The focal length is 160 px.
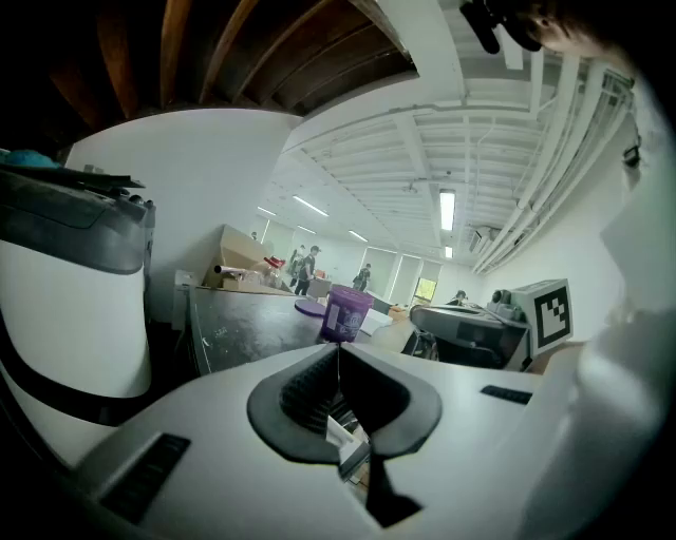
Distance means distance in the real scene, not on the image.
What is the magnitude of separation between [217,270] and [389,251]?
4.512m

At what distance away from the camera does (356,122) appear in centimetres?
116.8

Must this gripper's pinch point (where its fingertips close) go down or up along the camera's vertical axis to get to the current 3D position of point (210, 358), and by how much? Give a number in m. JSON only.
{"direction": "down", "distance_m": 0.119}

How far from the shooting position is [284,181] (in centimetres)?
344.6

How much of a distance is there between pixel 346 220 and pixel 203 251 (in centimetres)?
389.3

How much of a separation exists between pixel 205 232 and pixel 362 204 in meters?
3.273

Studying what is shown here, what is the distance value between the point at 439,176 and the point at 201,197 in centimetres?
271.5

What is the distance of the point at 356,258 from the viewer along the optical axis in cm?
475.7

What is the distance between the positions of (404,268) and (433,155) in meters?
3.376

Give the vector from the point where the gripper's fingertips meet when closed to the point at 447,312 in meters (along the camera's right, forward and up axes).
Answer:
(0.118, 0.048, 0.001)

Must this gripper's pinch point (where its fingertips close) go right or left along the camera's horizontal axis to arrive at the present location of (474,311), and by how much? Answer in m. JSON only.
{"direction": "right", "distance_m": 0.178}

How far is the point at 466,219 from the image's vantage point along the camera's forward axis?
8.195ft

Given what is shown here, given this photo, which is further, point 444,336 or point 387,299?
point 387,299

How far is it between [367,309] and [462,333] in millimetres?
391

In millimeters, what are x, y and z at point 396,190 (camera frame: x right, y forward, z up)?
(1046, 2573, 1355)

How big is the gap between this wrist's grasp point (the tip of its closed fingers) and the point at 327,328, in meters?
0.447

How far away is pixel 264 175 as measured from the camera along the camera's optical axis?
1397 mm

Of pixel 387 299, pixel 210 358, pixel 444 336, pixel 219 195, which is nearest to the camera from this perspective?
pixel 444 336

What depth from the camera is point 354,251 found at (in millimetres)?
4829

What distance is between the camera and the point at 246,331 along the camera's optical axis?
1.207ft

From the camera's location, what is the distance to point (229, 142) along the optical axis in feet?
3.332

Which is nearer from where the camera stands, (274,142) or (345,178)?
(274,142)

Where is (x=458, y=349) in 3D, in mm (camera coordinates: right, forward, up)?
(141, 147, -96)

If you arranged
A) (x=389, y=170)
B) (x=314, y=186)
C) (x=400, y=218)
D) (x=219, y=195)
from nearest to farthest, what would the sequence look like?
1. (x=219, y=195)
2. (x=389, y=170)
3. (x=314, y=186)
4. (x=400, y=218)

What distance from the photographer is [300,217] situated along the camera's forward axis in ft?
16.572

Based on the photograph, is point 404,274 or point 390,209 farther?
point 404,274

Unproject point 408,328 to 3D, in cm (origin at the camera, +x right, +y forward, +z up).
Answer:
(9.1, 18.8, -8.0)
